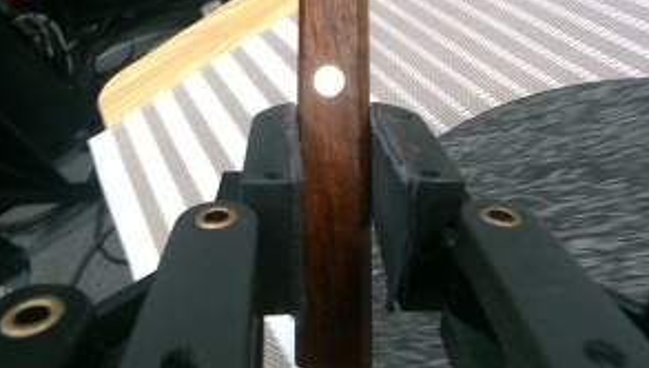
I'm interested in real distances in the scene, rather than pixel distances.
Determine the distance from pixel column 27, row 198 to pixel column 428, row 76. Reply in plain English. -> Going straight from pixel column 27, row 198 to pixel column 428, row 76 covers 1265 millimeters.
Determine the distance from pixel column 563, row 54 to pixel column 238, row 98. Reply in plain English. -> Going straight from pixel column 563, row 54 to pixel column 238, row 98 covers 173 millimeters.
Determine the distance from pixel column 526, row 56 to pixel column 410, row 96. Reply in plain English. -> Going straight from pixel column 526, row 56 to pixel column 410, row 96 covers 58 millimeters.
Which of pixel column 410, row 96 and pixel column 27, row 198 is at the greater distance from the camera? Reply in plain English. -> In terms of distance to the camera, between pixel column 410, row 96 and pixel column 27, row 198 the larger belongs to pixel column 27, row 198.
Pixel column 238, row 98 and pixel column 526, row 56: which one is nearer to the camera? Reply in plain English. -> Of pixel column 238, row 98 and pixel column 526, row 56, nearest the camera position is pixel column 526, row 56.
Along the viewing direction, how far away is pixel column 579, row 56? Reply in plain English. -> Relative to the camera, pixel column 579, row 56 sits at a depth of 226 millimeters.
